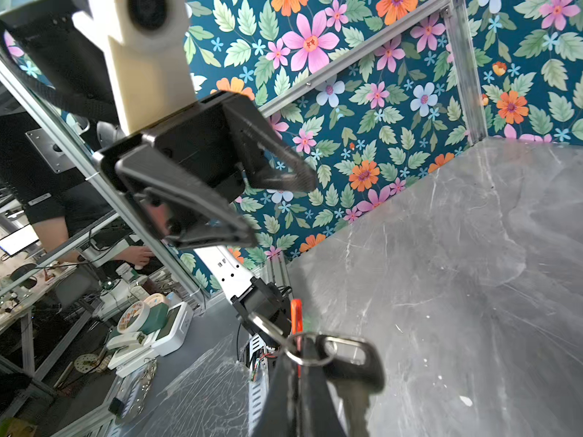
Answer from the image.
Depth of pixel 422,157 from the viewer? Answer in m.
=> I'd estimate 0.789 m.
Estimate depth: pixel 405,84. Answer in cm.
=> Roughly 70.3 cm.
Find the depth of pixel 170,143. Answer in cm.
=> Pixel 170,143 sits about 14.8 cm away.
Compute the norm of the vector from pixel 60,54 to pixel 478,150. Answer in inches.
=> Roughly 34.5 in.
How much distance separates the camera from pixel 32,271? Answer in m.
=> It's roughly 0.705 m from the lens.
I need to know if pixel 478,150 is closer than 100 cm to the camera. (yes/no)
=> Yes
